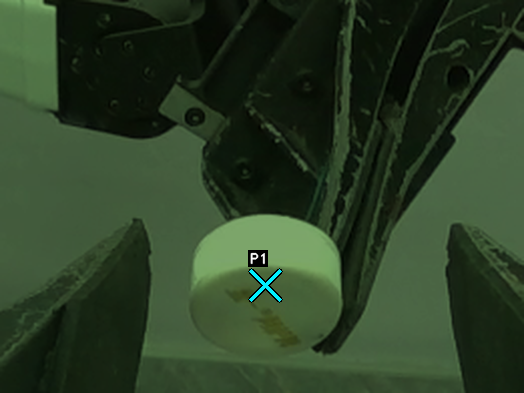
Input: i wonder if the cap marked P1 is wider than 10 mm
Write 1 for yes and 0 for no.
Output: 1
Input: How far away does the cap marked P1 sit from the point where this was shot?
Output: Estimated at 146 mm.
